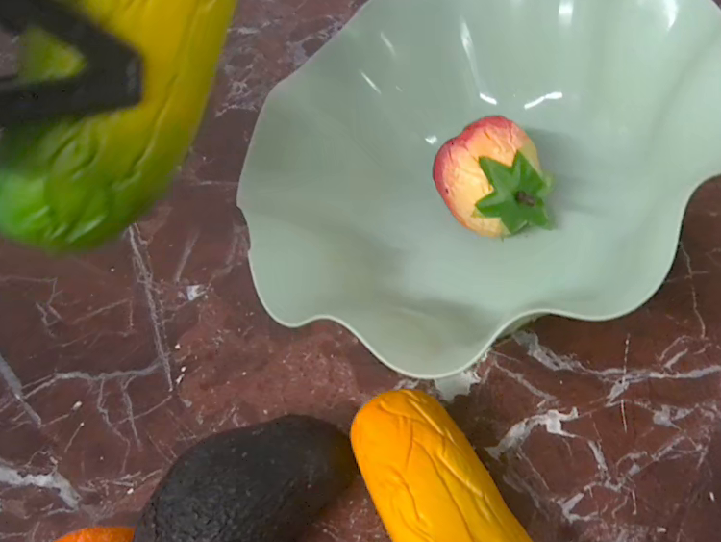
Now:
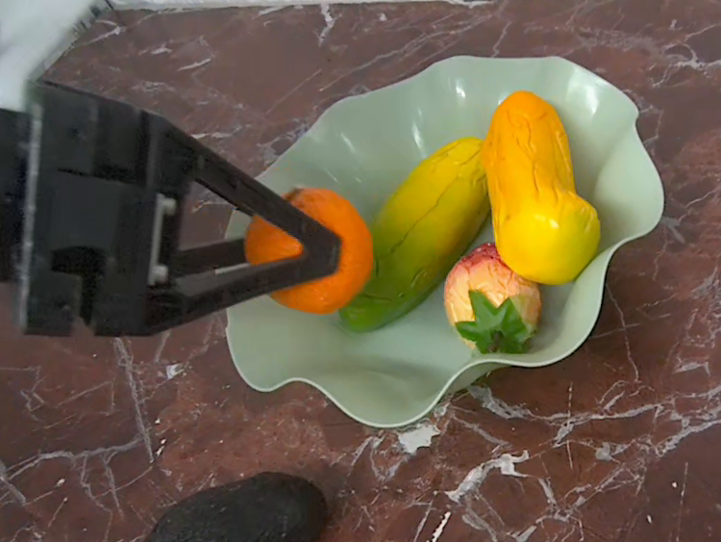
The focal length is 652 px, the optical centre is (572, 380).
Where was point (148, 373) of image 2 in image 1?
[168, 293]
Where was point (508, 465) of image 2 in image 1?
[554, 423]
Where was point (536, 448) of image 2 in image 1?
[587, 405]
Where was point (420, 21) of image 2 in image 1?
out of view
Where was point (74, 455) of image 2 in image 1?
[91, 377]
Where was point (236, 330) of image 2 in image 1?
[260, 254]
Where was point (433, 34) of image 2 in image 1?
out of view
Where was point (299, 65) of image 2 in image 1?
out of view
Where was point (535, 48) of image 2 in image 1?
out of view
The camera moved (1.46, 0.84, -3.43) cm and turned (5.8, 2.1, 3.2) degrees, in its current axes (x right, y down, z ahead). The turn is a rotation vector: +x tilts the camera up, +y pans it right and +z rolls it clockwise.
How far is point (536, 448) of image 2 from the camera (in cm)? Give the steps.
Same point in image 1: (587, 405)
Lens distortion: small
Without the rotation = (587, 405) rotated by (-5.8, -2.1, -3.2) degrees = (566, 471)
Parallax in x = 566 - 536 = 30 px
Pixels from centre = 566 - 572 = -6 px
Depth = (focal length * move right - pixels from centre * move ahead) / parallax = (652 * 1.46 - (-6) * (-3.43)) / 30 = (951.92 - 20.58) / 30 = 931.34 / 30 = 31.0 cm
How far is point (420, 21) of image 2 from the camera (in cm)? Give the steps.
Same point in image 1: out of view, so can't triangulate
Depth: about 54.1 cm
